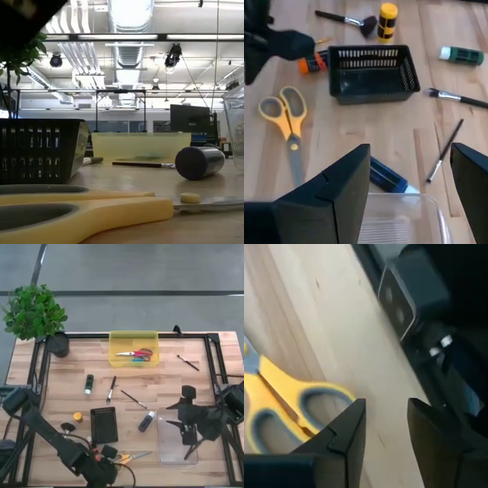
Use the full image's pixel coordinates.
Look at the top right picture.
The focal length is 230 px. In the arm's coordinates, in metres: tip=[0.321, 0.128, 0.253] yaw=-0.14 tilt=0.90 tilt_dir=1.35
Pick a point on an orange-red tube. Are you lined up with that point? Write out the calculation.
Orange-red tube: at (314, 61)
Going straight down, the gripper lands at: (384, 221)
Error right in the image ≈ -0.139 m
Error up in the image ≈ 0.265 m
Image right, in the arm's axes = (cos(yaw), sin(yaw)) = (cos(-0.14), sin(-0.14)) = (0.990, -0.140)
Image up, in the arm's axes = (-sin(yaw), cos(yaw)) = (0.140, 0.990)
Move = error right × image right + error up × image up = -0.139 × (0.990, -0.140) + 0.265 × (0.140, 0.990) = (-0.101, 0.282) m
Target = tip + move = (0.321, 0.128) + (-0.101, 0.282) = (0.220, 0.410) m
Distance to move = √((-0.101)² + 0.282²) = 0.300 m
Lined up (within 0.02 m)? 0.300 ≥ 0.02, so no
